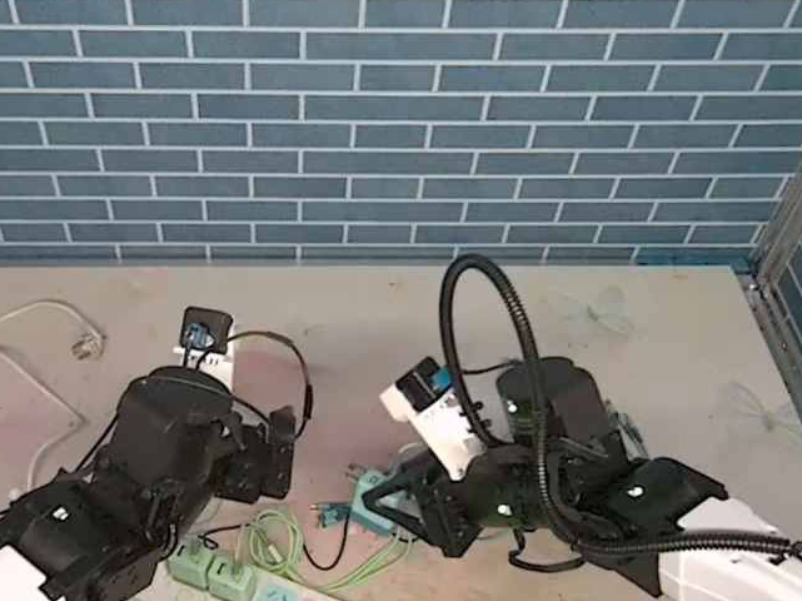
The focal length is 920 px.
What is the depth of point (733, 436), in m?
1.077
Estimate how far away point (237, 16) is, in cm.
100.1
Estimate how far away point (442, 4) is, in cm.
99.4
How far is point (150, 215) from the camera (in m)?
1.224
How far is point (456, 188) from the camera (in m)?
1.183
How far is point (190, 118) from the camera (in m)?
1.101
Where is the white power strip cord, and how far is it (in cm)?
(94, 338), 113.7 cm
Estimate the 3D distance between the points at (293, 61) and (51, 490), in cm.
64.2
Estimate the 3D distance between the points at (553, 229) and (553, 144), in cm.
13.8
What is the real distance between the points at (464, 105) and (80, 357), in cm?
55.2
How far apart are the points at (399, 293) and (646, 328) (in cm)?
32.5
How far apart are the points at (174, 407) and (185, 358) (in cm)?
8.8
